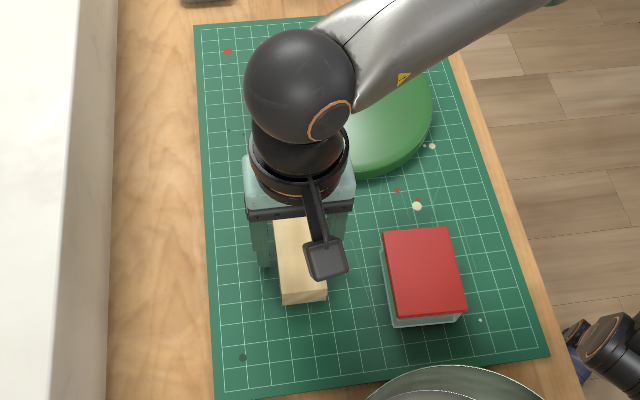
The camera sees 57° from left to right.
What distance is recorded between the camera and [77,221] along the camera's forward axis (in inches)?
18.38

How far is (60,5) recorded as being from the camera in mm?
543

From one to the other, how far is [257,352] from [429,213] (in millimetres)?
220

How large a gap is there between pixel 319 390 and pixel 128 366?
0.17 metres

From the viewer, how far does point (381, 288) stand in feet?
1.80

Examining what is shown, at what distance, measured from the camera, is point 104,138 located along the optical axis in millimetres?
583

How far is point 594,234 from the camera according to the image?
159.8 centimetres

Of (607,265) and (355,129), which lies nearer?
(355,129)

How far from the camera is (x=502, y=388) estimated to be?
45.3cm

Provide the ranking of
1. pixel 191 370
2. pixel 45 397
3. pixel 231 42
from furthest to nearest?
pixel 231 42, pixel 191 370, pixel 45 397

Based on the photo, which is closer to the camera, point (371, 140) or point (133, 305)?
point (133, 305)

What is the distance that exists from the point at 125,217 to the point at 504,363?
38.5 cm

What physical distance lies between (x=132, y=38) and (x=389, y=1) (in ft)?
1.48

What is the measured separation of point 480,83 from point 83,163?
5.150ft

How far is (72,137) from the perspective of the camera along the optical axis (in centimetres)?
47.8

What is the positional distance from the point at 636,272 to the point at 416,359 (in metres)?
1.27

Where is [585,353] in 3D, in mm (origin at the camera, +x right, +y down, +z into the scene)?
(471, 272, 1035)

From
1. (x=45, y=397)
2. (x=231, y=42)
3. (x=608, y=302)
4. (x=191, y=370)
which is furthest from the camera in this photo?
(x=608, y=302)

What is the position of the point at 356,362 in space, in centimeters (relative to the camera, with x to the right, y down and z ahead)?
(3.2, 14.3, 51.4)

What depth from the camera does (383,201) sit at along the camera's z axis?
59.8cm

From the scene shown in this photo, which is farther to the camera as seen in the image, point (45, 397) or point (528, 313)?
point (528, 313)

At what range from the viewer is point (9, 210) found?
1.424ft

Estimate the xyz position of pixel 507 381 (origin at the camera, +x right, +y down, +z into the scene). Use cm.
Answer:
(14.0, 13.6, 43.7)
